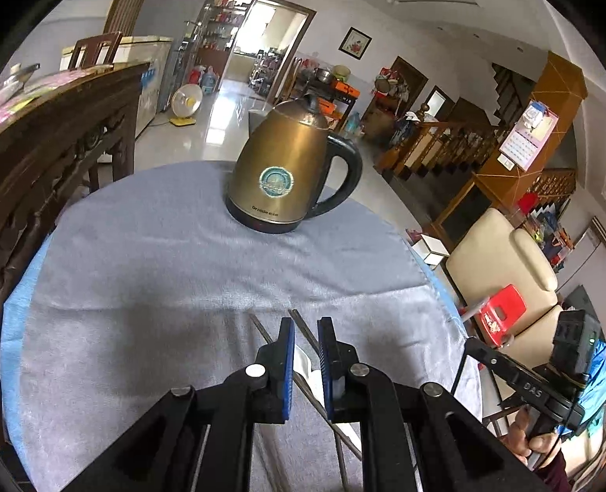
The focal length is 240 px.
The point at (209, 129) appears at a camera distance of 200 cm.
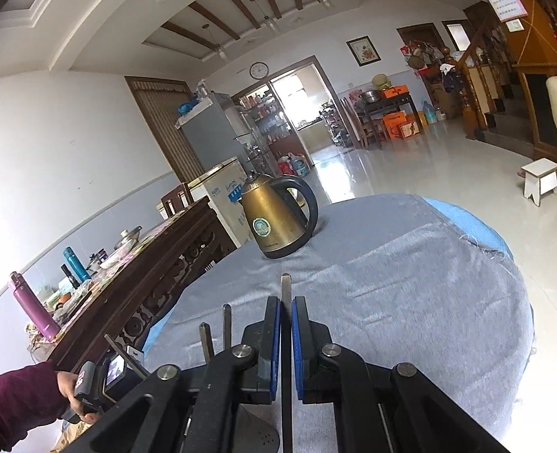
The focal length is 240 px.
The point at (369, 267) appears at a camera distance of 42 cm.
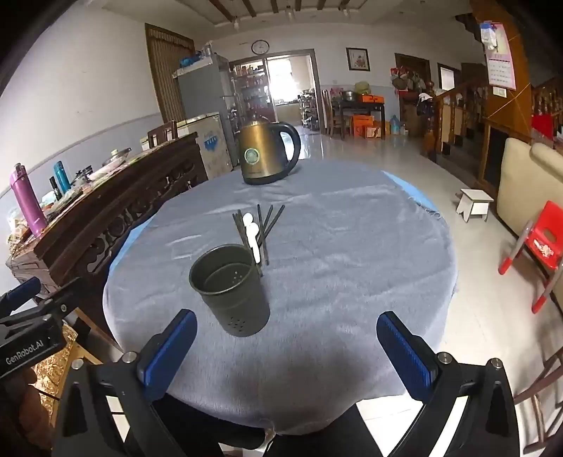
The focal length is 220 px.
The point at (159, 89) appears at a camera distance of 164 cm.
